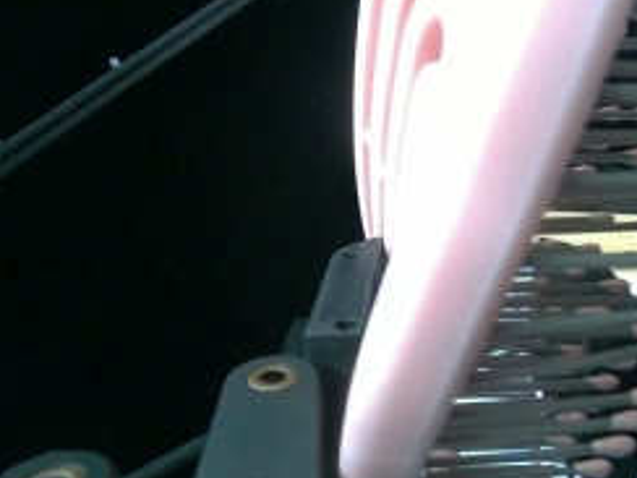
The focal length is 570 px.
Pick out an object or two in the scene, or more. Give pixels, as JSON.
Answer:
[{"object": "hairbrush", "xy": [466, 207]}]

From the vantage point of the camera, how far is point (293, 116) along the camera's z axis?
47.64 inches

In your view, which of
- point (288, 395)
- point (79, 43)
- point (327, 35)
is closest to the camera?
point (288, 395)

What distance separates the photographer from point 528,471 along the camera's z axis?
7.1cm

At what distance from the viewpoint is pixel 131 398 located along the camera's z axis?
1128 mm

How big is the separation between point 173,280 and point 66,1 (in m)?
0.508

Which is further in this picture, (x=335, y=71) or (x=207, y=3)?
(x=335, y=71)

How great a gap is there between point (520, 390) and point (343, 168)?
122.6cm

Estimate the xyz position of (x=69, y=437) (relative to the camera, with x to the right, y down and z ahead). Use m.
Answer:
(-0.446, 0.363, 1.096)

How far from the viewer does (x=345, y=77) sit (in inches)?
49.78

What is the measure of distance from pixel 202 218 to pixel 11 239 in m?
0.309

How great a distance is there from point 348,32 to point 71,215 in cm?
67.4

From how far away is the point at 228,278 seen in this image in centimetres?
118.0

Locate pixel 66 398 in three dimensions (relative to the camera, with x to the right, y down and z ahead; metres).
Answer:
(-0.445, 0.287, 1.084)

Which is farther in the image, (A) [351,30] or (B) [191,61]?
(A) [351,30]

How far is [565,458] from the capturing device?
0.069m

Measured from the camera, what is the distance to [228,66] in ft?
3.723

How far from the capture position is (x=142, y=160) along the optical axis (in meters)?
1.079
